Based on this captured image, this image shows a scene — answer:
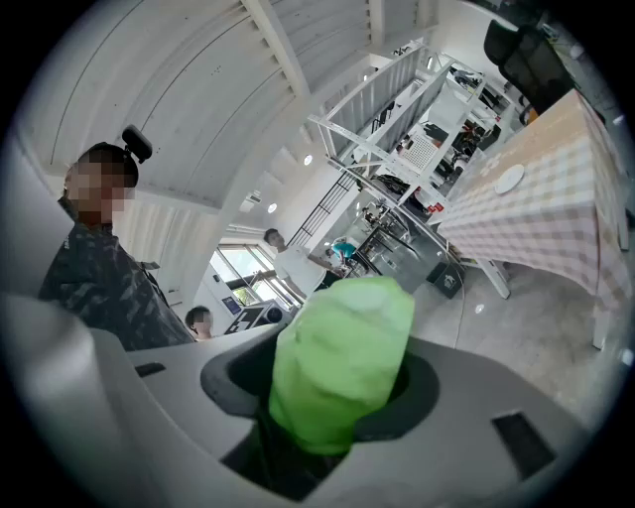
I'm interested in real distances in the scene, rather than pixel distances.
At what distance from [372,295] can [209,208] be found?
6.886ft

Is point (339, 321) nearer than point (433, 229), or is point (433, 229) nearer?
point (339, 321)

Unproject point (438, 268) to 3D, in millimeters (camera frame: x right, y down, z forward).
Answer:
(1178, 166, 1250)

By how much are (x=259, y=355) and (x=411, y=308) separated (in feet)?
0.27

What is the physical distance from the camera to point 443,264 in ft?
3.99

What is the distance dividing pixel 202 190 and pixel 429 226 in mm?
2487

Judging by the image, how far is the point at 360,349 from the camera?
0.06m

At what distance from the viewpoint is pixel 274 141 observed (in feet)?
5.48

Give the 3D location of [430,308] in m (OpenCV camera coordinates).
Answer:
(1.163, 0.591, 1.302)

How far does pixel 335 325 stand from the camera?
67 millimetres

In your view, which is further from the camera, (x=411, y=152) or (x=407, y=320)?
(x=411, y=152)

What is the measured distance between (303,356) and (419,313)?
1.87 metres

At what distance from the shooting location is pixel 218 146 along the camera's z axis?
126.2 centimetres

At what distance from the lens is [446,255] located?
3.950 ft

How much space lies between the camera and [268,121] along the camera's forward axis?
1459 millimetres

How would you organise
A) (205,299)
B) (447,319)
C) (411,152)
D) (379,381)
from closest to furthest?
(379,381) → (411,152) → (447,319) → (205,299)

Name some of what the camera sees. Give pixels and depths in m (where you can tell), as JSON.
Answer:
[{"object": "table", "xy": [542, 213]}, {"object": "cabbage", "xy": [338, 363], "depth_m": 0.062}]

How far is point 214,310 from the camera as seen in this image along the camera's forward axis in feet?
8.17
